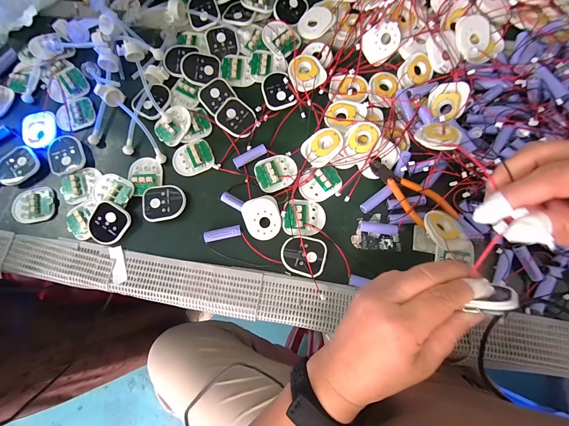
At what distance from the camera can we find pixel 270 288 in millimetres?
373

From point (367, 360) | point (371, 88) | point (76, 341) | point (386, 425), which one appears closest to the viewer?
point (367, 360)

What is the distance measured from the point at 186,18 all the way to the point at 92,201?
322mm

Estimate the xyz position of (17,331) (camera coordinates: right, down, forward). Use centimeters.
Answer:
(-41.0, 18.3, 43.2)

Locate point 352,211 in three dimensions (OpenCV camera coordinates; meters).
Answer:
(0.095, -0.002, 0.396)

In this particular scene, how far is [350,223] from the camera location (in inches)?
15.49

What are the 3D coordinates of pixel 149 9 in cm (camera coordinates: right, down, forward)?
(-22.9, -34.5, 47.7)

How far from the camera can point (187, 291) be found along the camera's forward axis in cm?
37.4

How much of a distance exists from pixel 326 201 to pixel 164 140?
0.839 ft

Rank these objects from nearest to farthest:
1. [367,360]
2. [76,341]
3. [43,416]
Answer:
[367,360] < [76,341] < [43,416]

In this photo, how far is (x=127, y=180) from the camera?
0.400m

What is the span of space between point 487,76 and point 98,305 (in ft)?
2.553

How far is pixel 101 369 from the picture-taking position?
1.914 feet

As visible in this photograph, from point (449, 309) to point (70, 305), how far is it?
0.608 m

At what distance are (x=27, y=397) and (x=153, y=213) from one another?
1.205ft

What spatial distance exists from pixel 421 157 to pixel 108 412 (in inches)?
52.62

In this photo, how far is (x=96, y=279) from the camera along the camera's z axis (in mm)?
379

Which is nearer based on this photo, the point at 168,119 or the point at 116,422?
the point at 168,119

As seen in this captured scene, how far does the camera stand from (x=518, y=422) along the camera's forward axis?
194 mm

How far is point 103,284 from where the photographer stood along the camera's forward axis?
1.237 ft

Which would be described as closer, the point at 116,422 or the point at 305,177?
the point at 305,177

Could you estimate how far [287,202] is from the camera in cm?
39.0

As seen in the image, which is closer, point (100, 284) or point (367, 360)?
point (367, 360)
